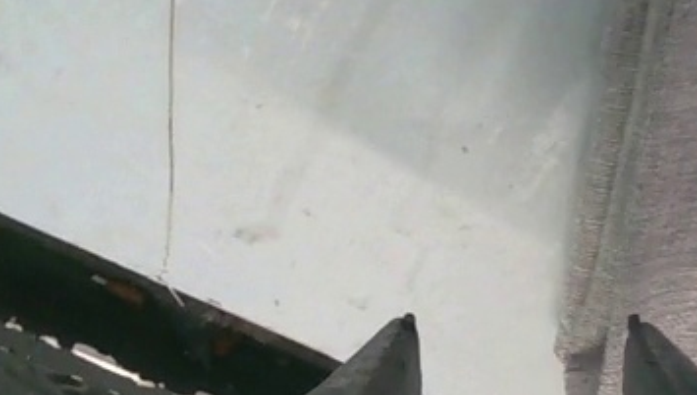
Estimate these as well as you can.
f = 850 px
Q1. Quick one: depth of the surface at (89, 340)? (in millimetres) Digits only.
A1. 213

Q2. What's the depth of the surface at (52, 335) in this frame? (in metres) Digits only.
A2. 0.212

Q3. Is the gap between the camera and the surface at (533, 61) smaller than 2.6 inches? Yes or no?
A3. No

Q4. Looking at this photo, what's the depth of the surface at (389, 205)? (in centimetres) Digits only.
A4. 18.1

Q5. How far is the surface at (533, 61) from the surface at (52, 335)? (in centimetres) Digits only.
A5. 12.9

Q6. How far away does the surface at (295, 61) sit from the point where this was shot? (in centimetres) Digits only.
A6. 16.7

